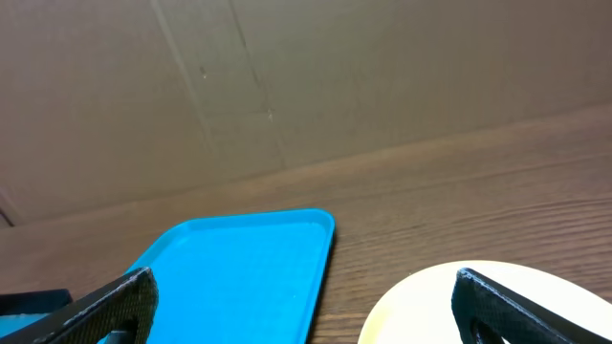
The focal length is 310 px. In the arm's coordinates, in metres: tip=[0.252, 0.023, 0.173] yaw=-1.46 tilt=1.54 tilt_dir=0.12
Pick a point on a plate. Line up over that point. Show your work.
Plate: pixel (430, 306)
Going straight down, the gripper lands: below the picture
Gap right in the picture ≈ 0.064 m
Gap up in the picture ≈ 0.117 m
Picture right, in the arm's axes = (cos(yaw), sin(yaw)) = (cos(-1.46), sin(-1.46)) = (0.111, -0.994)
Picture up, in the arm's axes = (-sin(yaw), cos(yaw)) = (0.994, 0.111)
Move = gap right * picture right + gap up * picture up = 0.064 * (0.111, -0.994) + 0.117 * (0.994, 0.111) = (0.123, -0.051) m
Target = tip + move = (0.252, 0.023) + (0.123, -0.051) = (0.375, -0.028) m
Distance to move = sqrt(0.123^2 + (-0.051)^2) = 0.133 m
Lined up before moving (within 0.02 m)? 0.133 >= 0.02, so no
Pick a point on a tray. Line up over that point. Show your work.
Tray: pixel (239, 271)
Going straight down, the gripper lands: below the picture
Gap right in the picture ≈ -0.138 m
Gap up in the picture ≈ 0.227 m
Picture right, in the arm's axes = (cos(yaw), sin(yaw)) = (cos(-1.46), sin(-1.46)) = (0.111, -0.994)
Picture up, in the arm's axes = (-sin(yaw), cos(yaw)) = (0.994, 0.111)
Move = gap right * picture right + gap up * picture up = -0.138 * (0.111, -0.994) + 0.227 * (0.994, 0.111) = (0.210, 0.162) m
Target = tip + move = (0.252, 0.023) + (0.210, 0.162) = (0.462, 0.185) m
Distance to move = sqrt(0.210^2 + 0.162^2) = 0.265 m
Lined up before moving (within 0.02 m)? 0.265 >= 0.02, so no
